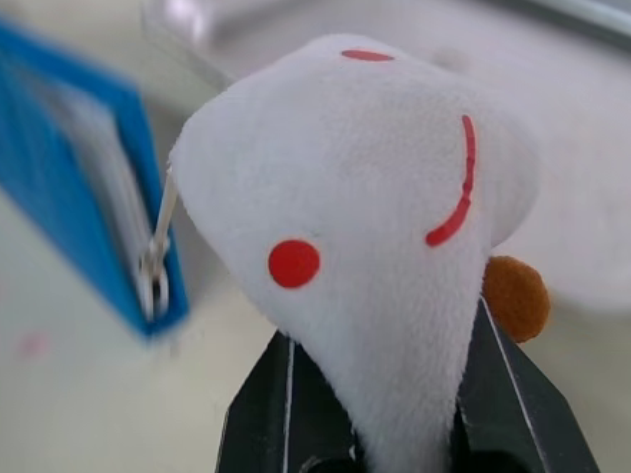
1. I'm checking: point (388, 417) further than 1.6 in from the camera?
Yes.
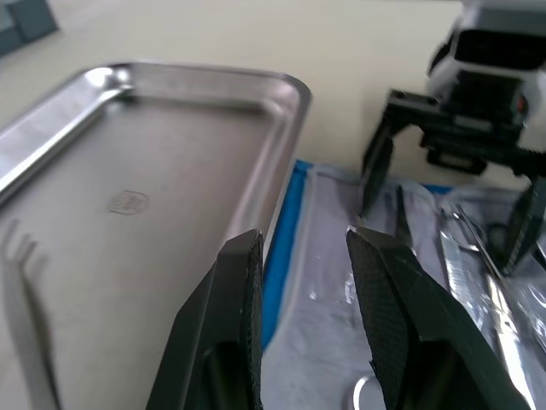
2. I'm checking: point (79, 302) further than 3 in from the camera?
Yes.
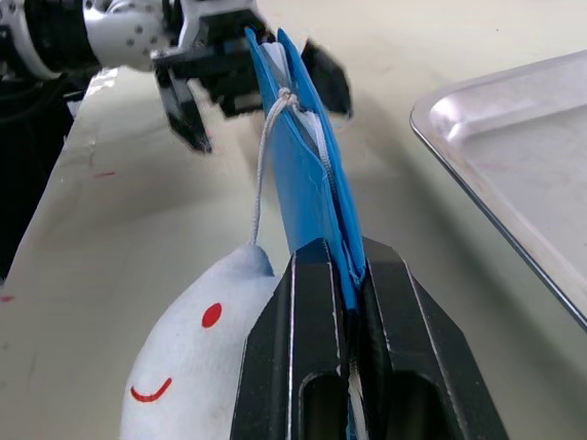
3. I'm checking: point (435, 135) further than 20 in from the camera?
No.
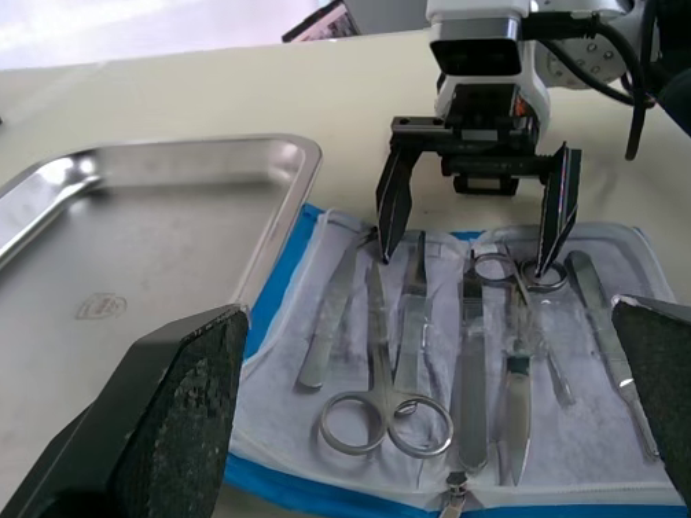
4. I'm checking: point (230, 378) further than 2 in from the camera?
Yes.
